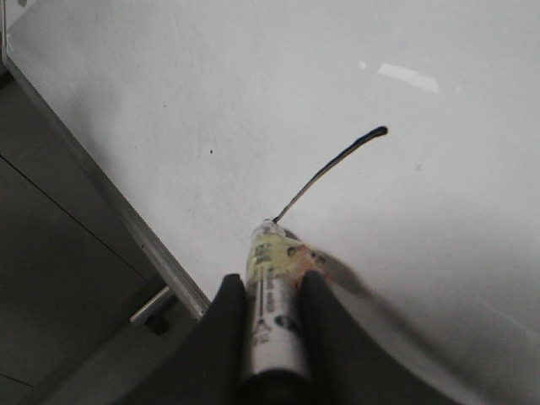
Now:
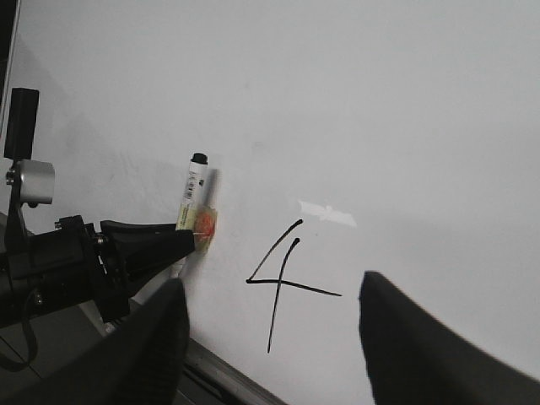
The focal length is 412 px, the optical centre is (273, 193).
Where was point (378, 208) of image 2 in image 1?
out of view
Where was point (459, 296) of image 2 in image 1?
out of view
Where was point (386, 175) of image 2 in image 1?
out of view
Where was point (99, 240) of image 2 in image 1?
moved
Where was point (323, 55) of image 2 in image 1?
out of view
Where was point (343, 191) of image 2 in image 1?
[512, 65]
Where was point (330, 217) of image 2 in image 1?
[459, 127]
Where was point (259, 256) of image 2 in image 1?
[293, 182]
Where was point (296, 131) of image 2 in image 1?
out of view
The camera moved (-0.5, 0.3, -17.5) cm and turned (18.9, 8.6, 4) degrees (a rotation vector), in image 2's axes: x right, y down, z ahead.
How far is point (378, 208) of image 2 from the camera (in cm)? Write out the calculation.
Same point in image 1: out of view, so can't triangulate
Depth by eye ≈ 28.7 cm
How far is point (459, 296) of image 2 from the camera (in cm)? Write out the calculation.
Same point in image 1: out of view, so can't triangulate
Depth by eye ≈ 24.7 cm
